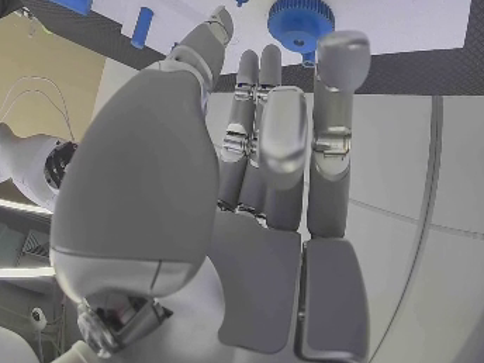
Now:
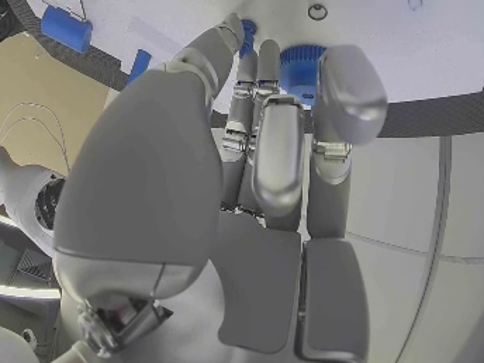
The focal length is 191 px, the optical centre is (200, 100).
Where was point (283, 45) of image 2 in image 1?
out of view
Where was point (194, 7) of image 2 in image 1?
out of view
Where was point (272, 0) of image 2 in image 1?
out of view
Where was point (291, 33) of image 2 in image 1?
out of view
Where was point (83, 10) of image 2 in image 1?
out of view
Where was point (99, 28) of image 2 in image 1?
out of view
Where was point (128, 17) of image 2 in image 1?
out of view
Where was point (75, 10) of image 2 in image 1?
out of view
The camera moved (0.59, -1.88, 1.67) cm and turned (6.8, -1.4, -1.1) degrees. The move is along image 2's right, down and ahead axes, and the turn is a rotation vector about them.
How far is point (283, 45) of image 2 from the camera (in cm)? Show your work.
Match in image 1: out of view, so can't triangulate
Depth: about 13.2 cm
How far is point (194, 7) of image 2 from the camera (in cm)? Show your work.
Match in image 1: out of view, so can't triangulate
Depth: about 12.7 cm
